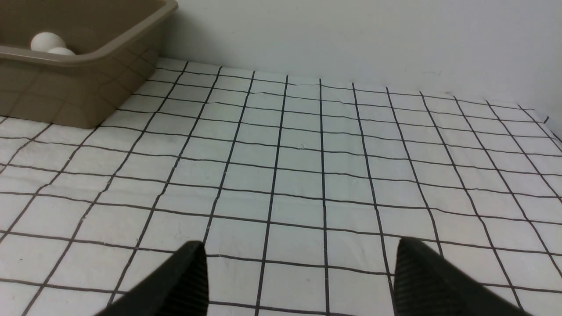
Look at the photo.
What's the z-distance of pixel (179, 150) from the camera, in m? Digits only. 0.403
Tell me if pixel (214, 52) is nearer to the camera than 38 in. Yes.
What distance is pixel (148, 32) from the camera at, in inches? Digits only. 17.0
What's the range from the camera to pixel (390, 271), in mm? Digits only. 305
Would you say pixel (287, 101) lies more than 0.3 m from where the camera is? Yes.
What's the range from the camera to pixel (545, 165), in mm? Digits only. 453
